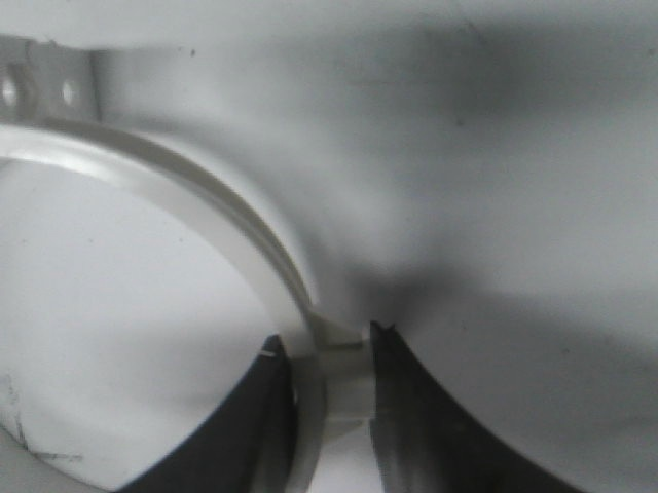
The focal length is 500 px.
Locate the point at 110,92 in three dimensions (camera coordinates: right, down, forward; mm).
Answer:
(-54, -36, 129)

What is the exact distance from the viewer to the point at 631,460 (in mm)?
133

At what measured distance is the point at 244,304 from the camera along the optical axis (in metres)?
0.139

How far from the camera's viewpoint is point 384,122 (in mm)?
123

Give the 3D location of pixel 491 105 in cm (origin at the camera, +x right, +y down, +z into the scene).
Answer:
(3.9, -3.0, 11.9)

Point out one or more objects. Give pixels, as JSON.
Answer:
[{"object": "clamp band", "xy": [309, 359]}]

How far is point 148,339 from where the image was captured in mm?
145

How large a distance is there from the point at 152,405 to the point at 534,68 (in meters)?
0.136

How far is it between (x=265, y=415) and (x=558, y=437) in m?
0.091

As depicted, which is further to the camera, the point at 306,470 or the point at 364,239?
the point at 364,239

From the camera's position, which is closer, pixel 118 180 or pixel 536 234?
pixel 118 180

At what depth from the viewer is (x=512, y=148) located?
0.121 meters

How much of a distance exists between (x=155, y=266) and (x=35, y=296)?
1.51 inches

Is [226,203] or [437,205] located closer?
[226,203]

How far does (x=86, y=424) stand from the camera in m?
0.153

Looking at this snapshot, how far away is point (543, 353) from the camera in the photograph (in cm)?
13.0

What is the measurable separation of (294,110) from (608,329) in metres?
0.095

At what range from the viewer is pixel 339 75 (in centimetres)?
12.2
